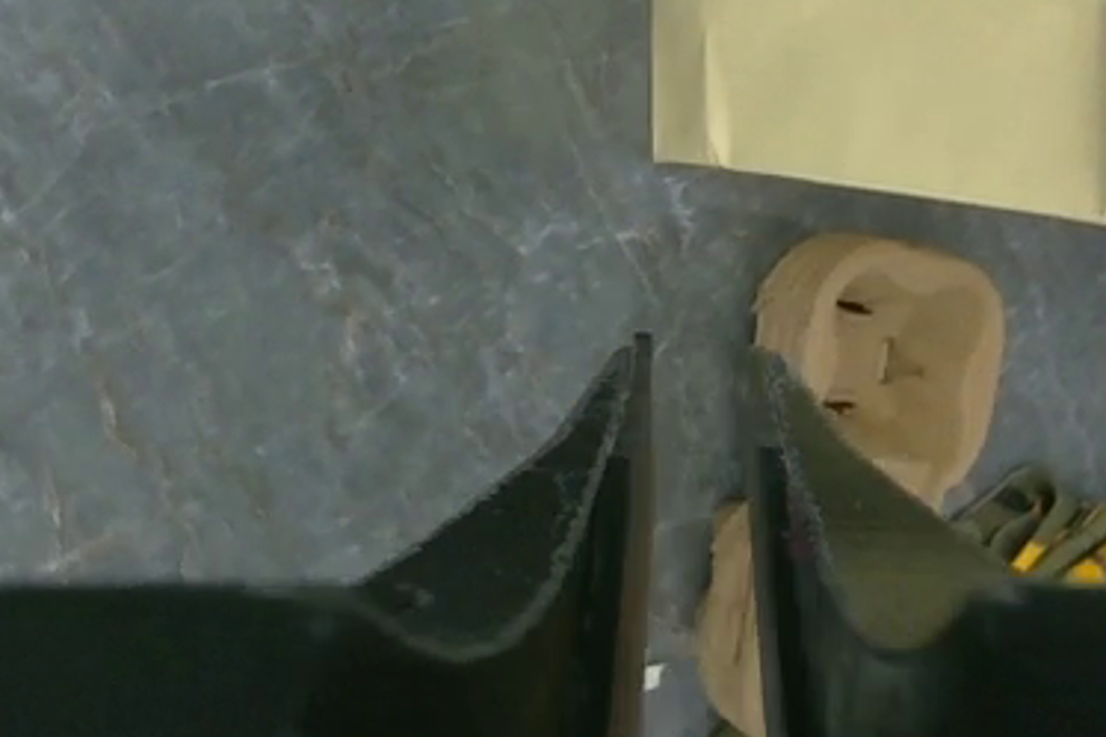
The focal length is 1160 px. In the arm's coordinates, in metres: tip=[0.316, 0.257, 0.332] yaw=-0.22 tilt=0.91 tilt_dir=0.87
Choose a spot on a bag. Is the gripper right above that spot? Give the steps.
Bag: pixel (1104, 4)
Spot straight below the gripper: (258, 207)
Error right in the picture ≈ 0.158 m
Error up in the picture ≈ 0.060 m
Picture right, in the arm's axes = (cos(yaw), sin(yaw)) = (cos(-0.22), sin(-0.22)) = (0.976, -0.218)
Picture up, in the arm's axes = (-sin(yaw), cos(yaw)) = (0.218, 0.976)
Move = error right × picture right + error up × picture up = 0.158 × (0.976, -0.218) + 0.060 × (0.218, 0.976) = (0.167, 0.024) m
Target = tip + move = (0.316, 0.257) + (0.167, 0.024) = (0.483, 0.281) m
Length of the move = √(0.167² + 0.024²) = 0.169 m
Lined up (within 0.02 m)? 0.169 ≥ 0.02, so no
